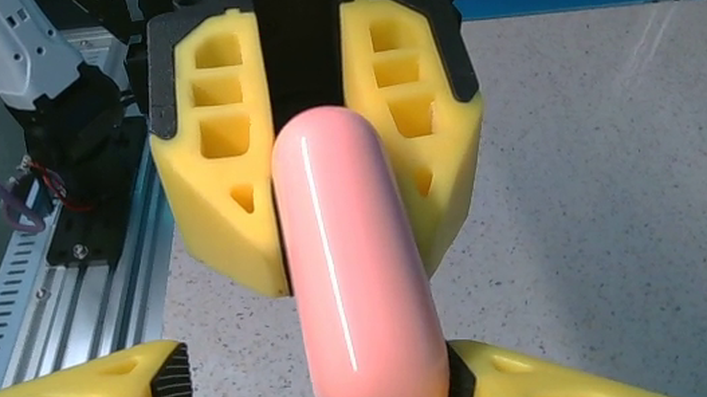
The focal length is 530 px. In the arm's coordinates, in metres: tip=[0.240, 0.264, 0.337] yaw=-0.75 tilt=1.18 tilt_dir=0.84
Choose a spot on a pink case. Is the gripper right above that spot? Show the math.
Pink case: at (372, 331)
Going straight down, the gripper lands at: (311, 368)
Gap right in the picture ≈ 0.009 m
Gap up in the picture ≈ -0.004 m
Picture right, in the arm's axes = (cos(yaw), sin(yaw)) = (cos(-0.75), sin(-0.75)) = (0.732, -0.682)
Picture up, in the arm's axes = (-sin(yaw), cos(yaw)) = (0.682, 0.732)
Move = gap right * picture right + gap up * picture up = 0.009 * (0.732, -0.682) + (-0.004) * (0.682, 0.732) = (0.004, -0.009) m
New position = tip + move = (0.240, 0.264) + (0.004, -0.009) = (0.244, 0.255) m
Length of the move = sqrt(0.004^2 + (-0.009)^2) = 0.010 m
Lined up (within 0.02 m)? 0.010 < 0.02, so yes
